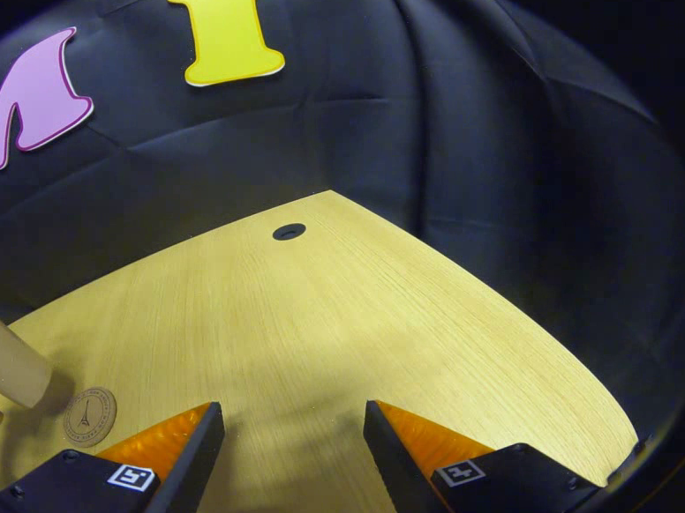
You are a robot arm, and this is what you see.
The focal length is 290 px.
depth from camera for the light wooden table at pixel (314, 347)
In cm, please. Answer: 22.8 cm.
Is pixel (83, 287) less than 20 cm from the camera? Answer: No.
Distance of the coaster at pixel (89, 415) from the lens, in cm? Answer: 15.2 cm.
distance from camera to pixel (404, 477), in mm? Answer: 72 mm.
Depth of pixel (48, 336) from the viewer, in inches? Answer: 10.5 in.
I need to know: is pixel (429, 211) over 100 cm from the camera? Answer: No.
